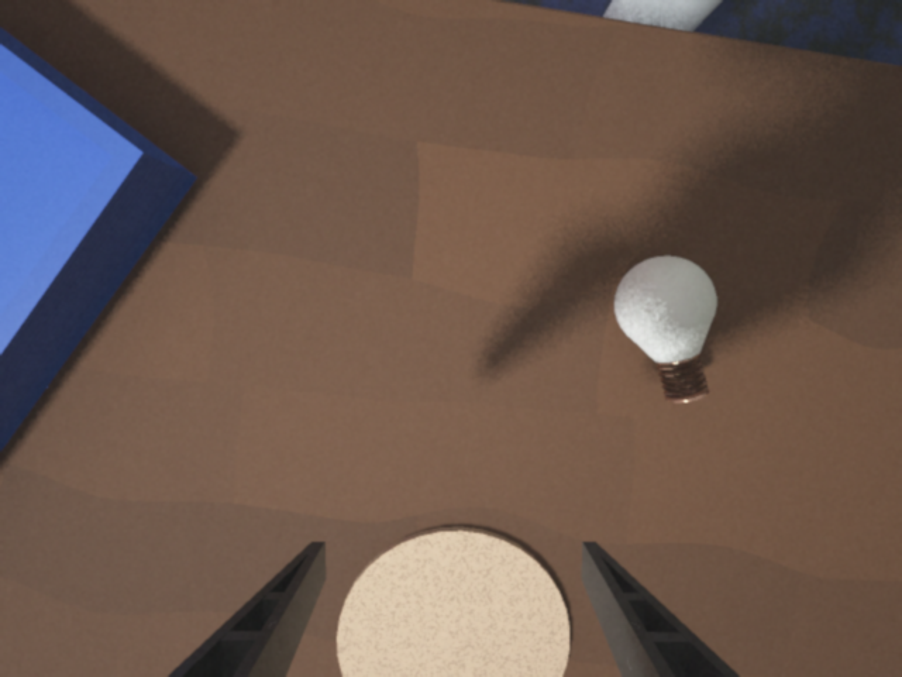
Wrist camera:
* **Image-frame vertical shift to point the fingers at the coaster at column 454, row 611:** down
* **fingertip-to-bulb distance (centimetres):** 11.2
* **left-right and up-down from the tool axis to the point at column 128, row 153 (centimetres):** left 10.8; up 11.4
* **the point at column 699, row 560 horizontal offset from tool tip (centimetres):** right 11.2
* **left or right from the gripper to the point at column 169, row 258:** left
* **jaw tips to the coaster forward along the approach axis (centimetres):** 8.5
